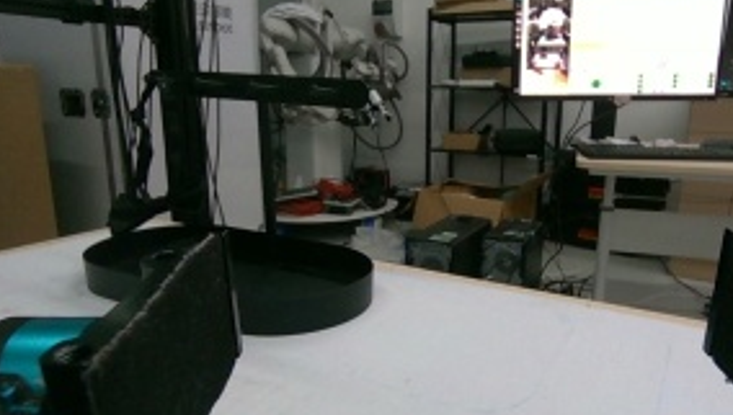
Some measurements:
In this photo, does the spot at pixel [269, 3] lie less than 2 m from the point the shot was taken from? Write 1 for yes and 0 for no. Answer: 0
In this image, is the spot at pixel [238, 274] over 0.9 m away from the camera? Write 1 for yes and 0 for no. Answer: 0
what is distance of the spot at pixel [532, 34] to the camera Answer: 1.71 m
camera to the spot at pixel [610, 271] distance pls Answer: 2.52 m
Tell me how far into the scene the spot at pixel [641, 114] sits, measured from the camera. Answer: 2.81 m
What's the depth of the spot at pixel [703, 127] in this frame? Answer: 2.20 m
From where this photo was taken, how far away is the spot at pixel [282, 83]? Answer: 0.50 m
